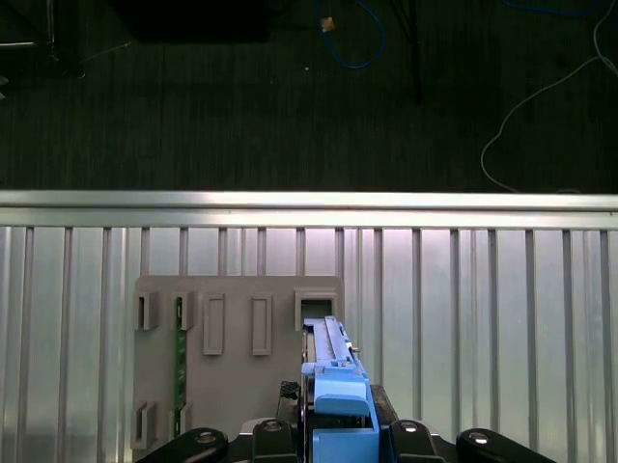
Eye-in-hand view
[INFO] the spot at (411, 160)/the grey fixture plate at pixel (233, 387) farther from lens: spot at (411, 160)
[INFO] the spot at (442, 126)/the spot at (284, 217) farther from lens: spot at (442, 126)
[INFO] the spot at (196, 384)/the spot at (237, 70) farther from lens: spot at (237, 70)
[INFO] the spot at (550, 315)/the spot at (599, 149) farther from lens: spot at (599, 149)
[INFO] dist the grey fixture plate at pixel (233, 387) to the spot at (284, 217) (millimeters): 176
